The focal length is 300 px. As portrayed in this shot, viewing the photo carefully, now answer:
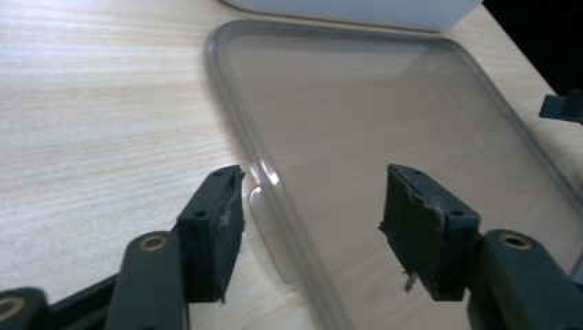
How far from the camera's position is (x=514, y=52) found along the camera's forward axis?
44.4 centimetres

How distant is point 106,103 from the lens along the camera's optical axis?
0.392 ft

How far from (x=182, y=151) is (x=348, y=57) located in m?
0.149

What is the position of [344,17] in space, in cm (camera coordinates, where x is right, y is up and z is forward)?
(4.2, 11.8, 23.6)

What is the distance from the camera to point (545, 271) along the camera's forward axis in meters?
0.054

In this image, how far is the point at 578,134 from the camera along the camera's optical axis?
0.394 meters

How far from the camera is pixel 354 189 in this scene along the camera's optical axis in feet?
0.522

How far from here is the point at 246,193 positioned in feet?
0.425

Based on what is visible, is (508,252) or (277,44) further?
(277,44)

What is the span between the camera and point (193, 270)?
6.9 centimetres

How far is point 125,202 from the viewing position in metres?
0.106

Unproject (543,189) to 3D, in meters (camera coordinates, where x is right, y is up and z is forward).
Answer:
(0.227, -0.021, 0.267)

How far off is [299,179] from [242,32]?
9.8 centimetres

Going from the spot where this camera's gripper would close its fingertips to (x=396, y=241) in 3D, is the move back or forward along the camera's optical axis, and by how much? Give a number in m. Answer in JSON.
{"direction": "back", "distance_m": 0.021}

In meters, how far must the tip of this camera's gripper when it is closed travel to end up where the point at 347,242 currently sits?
0.043

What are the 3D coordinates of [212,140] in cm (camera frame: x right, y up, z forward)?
(-3.6, 1.1, 13.4)

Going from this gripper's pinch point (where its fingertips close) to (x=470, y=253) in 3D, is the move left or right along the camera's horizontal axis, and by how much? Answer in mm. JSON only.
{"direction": "right", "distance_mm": 31}

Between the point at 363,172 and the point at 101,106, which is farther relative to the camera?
the point at 363,172

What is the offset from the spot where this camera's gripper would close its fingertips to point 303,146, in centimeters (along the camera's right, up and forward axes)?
(-0.4, 1.7, 4.3)

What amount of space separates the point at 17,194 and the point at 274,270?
0.089m

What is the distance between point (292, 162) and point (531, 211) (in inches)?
8.43

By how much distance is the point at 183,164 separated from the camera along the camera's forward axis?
12.2cm

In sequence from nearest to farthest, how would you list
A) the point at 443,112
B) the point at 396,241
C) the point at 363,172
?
the point at 396,241, the point at 363,172, the point at 443,112

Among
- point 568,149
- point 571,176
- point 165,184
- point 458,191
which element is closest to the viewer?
point 165,184

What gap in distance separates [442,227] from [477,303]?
17 mm

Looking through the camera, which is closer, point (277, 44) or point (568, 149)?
point (277, 44)

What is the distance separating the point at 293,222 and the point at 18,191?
0.097 m
